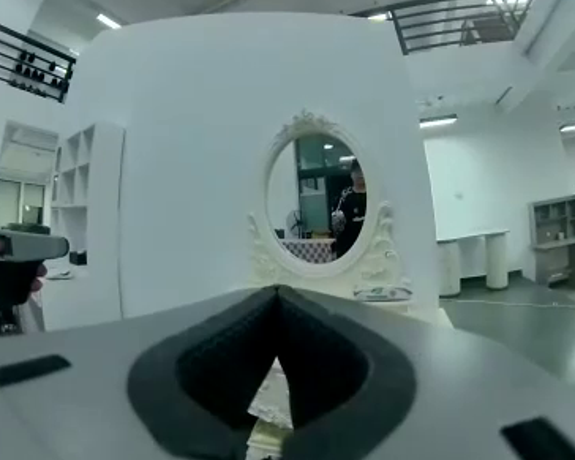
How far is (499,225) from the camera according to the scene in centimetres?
289.6

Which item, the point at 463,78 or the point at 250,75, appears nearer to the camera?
the point at 250,75

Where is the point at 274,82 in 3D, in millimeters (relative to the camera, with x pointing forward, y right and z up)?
(1038, -66, 732)

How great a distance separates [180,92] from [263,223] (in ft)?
3.522

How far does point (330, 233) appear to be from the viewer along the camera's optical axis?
1035 mm

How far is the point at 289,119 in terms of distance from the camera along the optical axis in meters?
0.973

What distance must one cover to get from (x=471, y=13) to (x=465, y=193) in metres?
2.458

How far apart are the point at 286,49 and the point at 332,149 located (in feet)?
1.987

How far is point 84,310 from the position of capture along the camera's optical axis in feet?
4.499

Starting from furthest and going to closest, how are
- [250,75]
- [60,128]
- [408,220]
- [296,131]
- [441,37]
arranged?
1. [60,128]
2. [441,37]
3. [250,75]
4. [296,131]
5. [408,220]

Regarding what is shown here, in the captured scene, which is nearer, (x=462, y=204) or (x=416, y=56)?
(x=416, y=56)

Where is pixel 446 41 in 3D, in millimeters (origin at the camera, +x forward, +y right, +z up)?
(1894, 1896, 2048)

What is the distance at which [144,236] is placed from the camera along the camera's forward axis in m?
1.470

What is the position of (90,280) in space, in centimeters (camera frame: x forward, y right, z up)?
(141.4, -135.7, -42.1)

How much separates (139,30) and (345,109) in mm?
2273

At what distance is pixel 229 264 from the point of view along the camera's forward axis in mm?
1198

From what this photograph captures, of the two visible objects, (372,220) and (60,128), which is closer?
(372,220)

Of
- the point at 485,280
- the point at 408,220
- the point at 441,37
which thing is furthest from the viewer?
the point at 485,280

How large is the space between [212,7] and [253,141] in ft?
17.622

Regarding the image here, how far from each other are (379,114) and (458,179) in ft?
10.044

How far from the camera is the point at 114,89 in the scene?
1.659 m

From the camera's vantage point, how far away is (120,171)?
158.6cm

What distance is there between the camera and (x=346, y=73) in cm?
90.0
